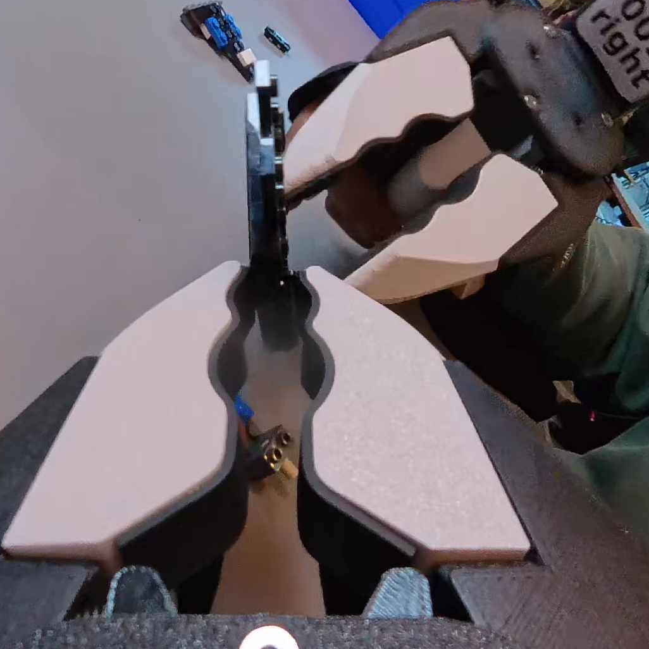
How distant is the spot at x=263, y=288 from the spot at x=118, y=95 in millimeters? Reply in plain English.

They're about 149 millimeters apart.

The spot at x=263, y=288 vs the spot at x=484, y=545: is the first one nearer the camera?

No.

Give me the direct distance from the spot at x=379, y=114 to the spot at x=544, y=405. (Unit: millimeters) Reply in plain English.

My estimate is 299 millimeters.

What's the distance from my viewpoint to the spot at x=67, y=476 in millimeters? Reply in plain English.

Looks like 68 millimeters.

